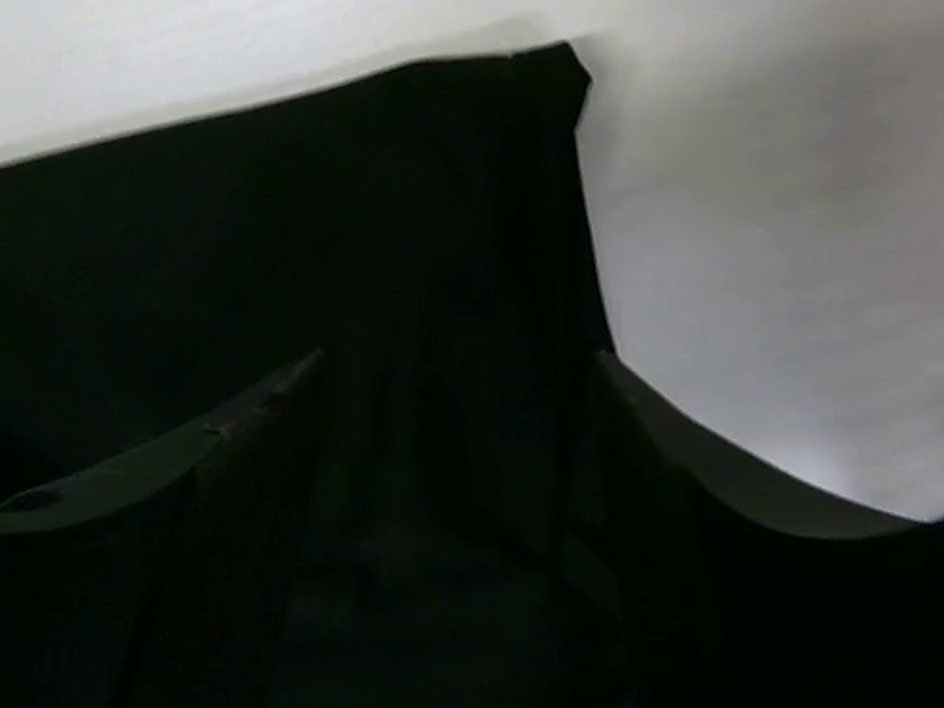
Input: My fingers vs the black cloth at <70, 304>: how far apart, left to right?
A: 11.5 cm left
B: 11.5 cm right
Output: A
Input: How much farther forward along the approach axis is the black cloth at <70, 304> than the fingertips?
A: 11.6 cm
B: 7.5 cm
C: 4.8 cm
Output: C
